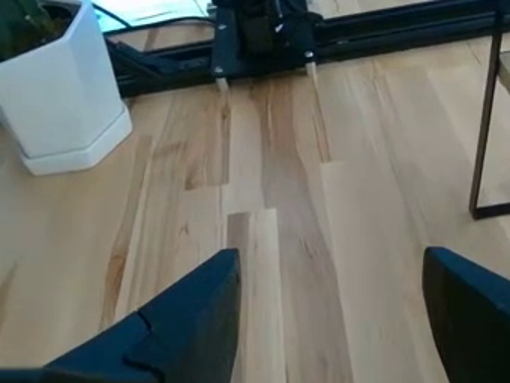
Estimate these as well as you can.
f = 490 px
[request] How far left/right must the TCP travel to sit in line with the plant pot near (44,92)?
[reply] Should be 23.9 cm left.
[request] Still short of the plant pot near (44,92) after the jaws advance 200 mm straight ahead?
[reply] yes
